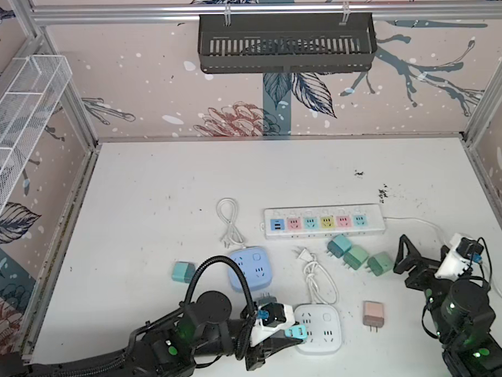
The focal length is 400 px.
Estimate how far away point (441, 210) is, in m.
1.06
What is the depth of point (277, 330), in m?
0.64
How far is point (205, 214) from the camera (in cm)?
106.0
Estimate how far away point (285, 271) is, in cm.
95.2
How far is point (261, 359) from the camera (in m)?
0.65
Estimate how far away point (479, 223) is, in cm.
103.2
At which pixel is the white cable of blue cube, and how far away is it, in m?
(227, 208), 1.065 m
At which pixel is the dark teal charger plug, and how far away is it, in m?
(340, 244), 0.969 m
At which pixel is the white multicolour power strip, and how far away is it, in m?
(325, 221), 1.006 m
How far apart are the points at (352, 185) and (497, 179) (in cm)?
42.0
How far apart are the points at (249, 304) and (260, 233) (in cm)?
38.9
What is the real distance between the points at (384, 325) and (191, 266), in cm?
45.1
